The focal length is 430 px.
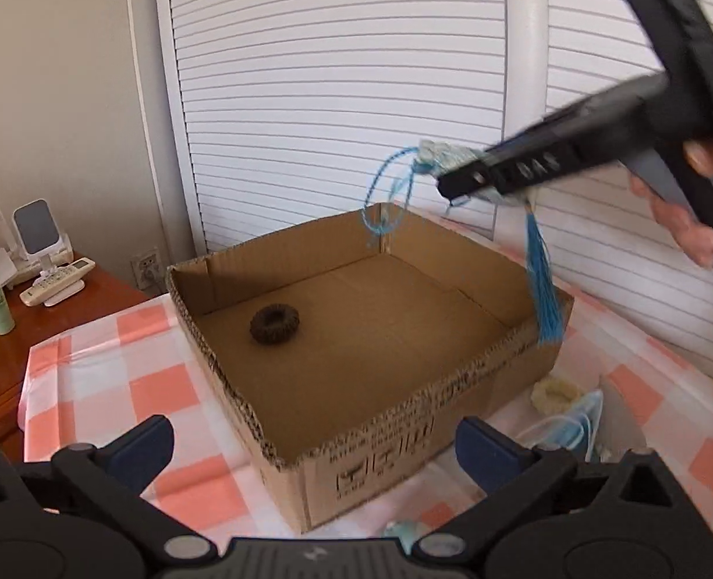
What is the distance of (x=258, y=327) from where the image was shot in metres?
0.36

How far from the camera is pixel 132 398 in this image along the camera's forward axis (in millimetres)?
324

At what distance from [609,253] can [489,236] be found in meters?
0.18

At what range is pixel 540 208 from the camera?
513 millimetres

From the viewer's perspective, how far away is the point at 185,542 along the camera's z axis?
0.06 metres

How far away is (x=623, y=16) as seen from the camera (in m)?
0.34

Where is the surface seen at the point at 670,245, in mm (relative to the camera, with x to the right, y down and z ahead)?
(383, -60, 423)

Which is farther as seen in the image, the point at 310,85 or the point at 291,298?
the point at 310,85

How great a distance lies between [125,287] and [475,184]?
563 mm

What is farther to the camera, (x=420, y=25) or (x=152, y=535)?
(x=420, y=25)

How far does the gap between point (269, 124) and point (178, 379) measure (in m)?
0.56

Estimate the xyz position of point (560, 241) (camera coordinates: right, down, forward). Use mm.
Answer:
(263, -65, 515)

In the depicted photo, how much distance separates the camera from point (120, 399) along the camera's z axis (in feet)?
1.06

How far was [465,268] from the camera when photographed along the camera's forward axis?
40.5 cm

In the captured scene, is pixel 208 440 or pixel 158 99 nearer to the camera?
pixel 208 440

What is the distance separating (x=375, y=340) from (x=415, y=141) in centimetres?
36.4

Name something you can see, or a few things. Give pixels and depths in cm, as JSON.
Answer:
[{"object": "cardboard box", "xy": [395, 427], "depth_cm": 22.2}, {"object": "pink-checked cloth", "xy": [127, 375], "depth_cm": 34.8}, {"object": "dark scrunchie", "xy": [274, 323], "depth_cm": 37.2}]

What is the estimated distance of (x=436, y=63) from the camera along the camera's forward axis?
0.53 m
